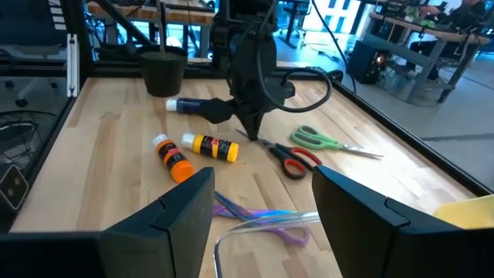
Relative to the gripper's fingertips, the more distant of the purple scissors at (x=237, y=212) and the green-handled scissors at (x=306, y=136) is the green-handled scissors.
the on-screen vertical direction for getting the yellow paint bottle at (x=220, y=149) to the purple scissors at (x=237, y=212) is down
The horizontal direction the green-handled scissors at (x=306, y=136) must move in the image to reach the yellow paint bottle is left.
